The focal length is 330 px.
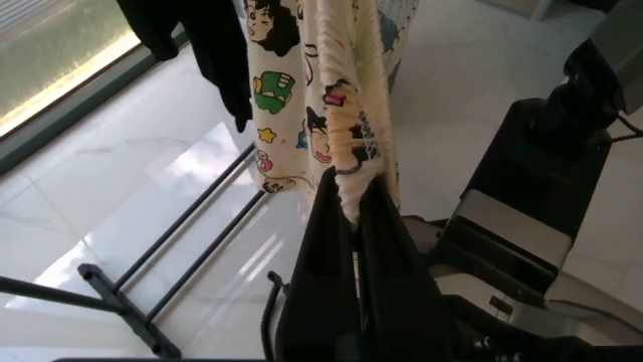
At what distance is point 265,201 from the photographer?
40.81 inches

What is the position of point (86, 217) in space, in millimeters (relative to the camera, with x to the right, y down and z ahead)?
(-725, 109, 1023)

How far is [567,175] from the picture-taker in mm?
490

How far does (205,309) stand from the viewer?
2.941 feet

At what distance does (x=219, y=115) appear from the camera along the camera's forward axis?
1.183 metres

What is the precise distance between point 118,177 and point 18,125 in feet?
1.337

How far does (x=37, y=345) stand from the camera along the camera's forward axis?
0.846 meters

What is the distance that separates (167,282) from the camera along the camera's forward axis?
3.074 ft

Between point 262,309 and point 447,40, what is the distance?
1226 mm

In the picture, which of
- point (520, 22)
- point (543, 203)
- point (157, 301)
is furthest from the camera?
point (520, 22)

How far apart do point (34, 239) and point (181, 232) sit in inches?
17.63

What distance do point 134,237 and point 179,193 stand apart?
0.184 metres

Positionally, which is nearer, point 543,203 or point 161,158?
point 543,203

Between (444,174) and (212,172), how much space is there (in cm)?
75.7

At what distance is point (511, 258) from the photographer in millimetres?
438

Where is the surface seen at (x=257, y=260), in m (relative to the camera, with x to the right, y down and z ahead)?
(-0.174, 0.225, 0.948)

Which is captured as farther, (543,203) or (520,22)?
(520,22)

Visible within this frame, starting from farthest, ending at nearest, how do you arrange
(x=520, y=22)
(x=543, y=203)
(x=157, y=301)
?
(x=520, y=22) → (x=157, y=301) → (x=543, y=203)

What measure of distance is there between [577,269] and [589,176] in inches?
23.20

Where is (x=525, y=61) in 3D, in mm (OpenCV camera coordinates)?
(801, -468, 1252)

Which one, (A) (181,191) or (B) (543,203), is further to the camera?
(A) (181,191)

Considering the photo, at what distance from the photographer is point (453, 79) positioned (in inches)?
48.68

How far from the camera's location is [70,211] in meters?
1.033
